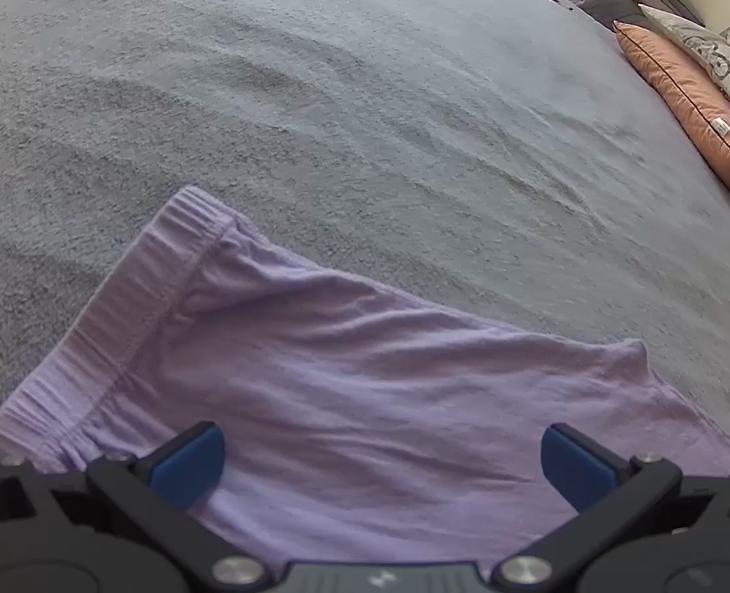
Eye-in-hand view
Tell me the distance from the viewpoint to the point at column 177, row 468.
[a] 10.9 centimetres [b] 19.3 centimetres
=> a
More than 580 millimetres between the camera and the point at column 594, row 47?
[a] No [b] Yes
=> b
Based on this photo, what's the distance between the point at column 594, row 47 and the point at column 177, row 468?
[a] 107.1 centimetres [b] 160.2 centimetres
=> a
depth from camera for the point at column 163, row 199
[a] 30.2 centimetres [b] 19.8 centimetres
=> b
